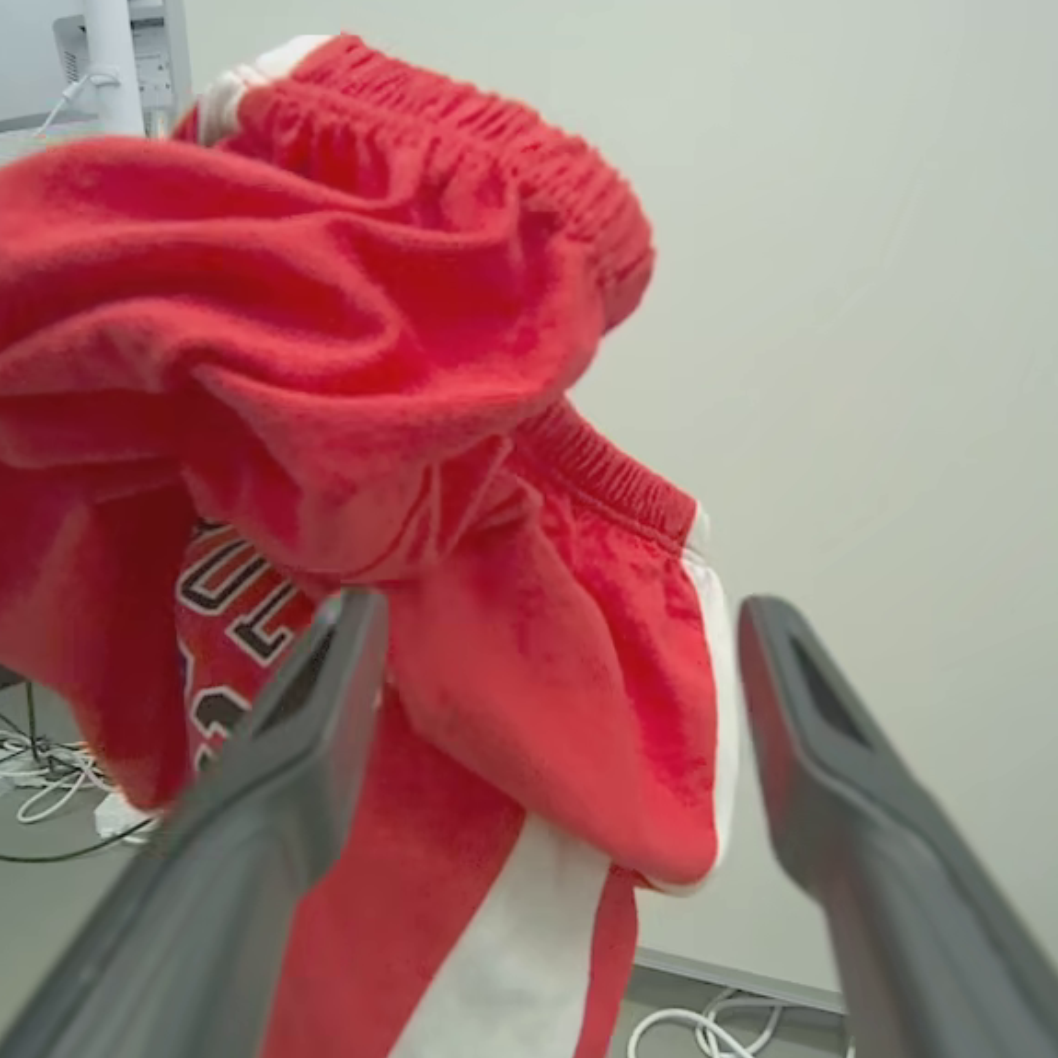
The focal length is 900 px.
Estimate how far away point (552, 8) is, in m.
0.680
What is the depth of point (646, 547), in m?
0.162
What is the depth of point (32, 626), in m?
0.143
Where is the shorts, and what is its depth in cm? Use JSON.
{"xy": [321, 468], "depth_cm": 9.8}
